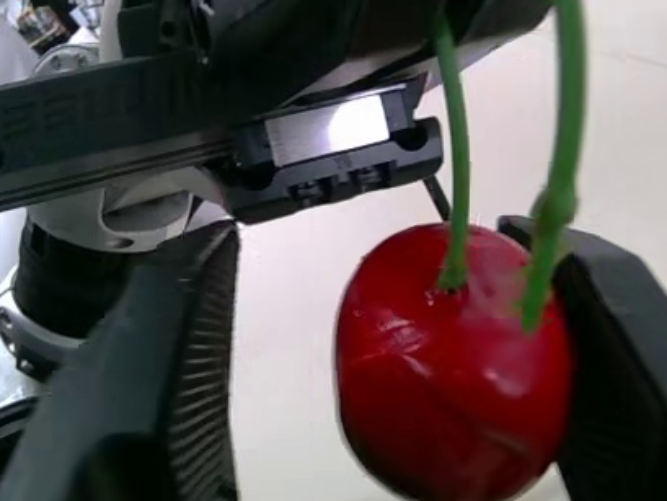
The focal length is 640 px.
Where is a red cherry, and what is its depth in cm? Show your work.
Position in the image: (452, 395)
Edges: (336, 366), (571, 366)
Apparent size = 571 − 336 = 235 px
True size ≈ 2.5 cm
Depth = focal length × true size ÷ apparent size = 640 × 2.5 ÷ 235 = 6.8 cm
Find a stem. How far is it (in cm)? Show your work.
Position in the image: (455, 268)
Edges: (452, 36), (454, 289)
Apparent size = √((454 − 452)² + (289 − 36)²) = 253 px
True size ≈ 2.7 cm
Depth = focal length × true size ÷ apparent size = 640 × 2.7 ÷ 253 = 6.8 cm
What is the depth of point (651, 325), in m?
0.066
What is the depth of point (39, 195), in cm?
9.1
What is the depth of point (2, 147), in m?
0.088
